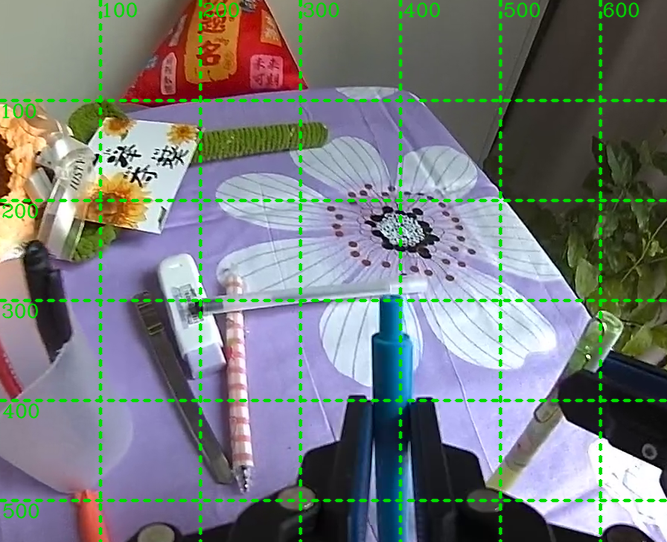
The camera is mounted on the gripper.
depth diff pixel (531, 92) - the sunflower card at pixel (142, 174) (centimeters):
51
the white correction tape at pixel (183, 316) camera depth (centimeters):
25
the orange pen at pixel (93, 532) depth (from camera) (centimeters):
17
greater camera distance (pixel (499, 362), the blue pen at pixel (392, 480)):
pixel (499, 362)
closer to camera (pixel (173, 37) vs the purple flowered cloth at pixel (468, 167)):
purple flowered cloth at pixel (468, 167)
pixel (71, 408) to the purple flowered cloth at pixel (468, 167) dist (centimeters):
36
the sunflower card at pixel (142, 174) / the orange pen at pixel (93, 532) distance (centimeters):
23
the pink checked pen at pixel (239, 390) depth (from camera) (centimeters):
23
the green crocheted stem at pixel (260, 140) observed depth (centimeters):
36
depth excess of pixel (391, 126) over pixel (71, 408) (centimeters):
27
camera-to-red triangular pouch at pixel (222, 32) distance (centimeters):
44
